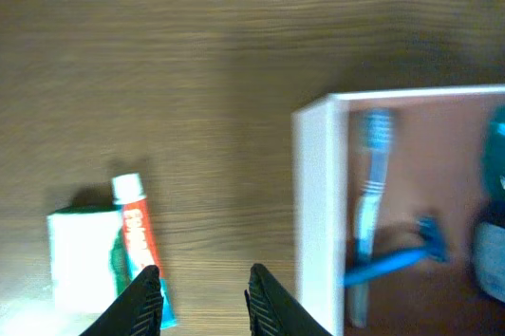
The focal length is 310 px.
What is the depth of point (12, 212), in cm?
28.7
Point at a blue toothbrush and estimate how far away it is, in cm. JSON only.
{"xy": [379, 118], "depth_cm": 25.0}
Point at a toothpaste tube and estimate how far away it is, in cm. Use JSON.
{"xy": [129, 197], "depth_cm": 25.8}
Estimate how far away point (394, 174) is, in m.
0.264
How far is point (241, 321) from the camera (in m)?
0.281
